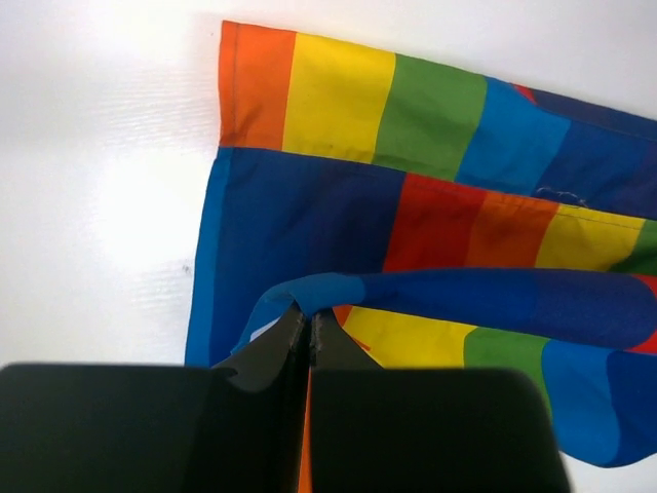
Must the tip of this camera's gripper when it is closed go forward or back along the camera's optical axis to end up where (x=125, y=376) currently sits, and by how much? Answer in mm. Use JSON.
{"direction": "back", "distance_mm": 116}

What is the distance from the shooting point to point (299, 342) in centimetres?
9.9

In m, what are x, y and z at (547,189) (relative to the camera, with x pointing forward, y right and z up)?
(0.315, 0.173, 0.048)

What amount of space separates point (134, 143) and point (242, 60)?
0.319 ft

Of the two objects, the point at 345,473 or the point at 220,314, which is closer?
the point at 345,473

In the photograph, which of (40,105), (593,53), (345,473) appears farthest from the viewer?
(593,53)

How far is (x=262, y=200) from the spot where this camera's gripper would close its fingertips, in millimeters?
165

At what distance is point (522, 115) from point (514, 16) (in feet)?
0.266

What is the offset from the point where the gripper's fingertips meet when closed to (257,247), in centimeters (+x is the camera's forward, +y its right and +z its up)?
(15.2, -4.7, 1.9)

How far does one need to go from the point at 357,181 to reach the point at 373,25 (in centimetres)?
11.5

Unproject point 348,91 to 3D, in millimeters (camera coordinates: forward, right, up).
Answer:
(291, 14, 114)

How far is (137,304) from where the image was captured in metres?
0.308

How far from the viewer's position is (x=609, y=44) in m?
0.327

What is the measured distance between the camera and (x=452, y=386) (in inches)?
1.31

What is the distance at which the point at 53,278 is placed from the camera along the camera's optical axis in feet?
0.971

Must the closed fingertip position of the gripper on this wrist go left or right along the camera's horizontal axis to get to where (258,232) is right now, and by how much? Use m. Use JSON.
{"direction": "left", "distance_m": 0.046}

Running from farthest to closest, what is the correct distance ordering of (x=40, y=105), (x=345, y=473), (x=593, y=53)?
(x=593, y=53), (x=40, y=105), (x=345, y=473)

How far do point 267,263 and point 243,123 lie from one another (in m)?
0.104

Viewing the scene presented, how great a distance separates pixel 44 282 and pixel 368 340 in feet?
0.801

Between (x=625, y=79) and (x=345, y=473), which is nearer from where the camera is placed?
(x=345, y=473)

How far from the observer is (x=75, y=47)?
0.271 m

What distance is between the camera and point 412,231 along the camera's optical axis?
0.314 metres

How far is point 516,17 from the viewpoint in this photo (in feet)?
1.021

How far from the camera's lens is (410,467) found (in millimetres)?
29

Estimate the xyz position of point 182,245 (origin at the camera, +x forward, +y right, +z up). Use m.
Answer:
(0.305, -0.111, 0.003)

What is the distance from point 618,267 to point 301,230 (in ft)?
0.863

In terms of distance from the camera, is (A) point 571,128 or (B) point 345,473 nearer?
(B) point 345,473
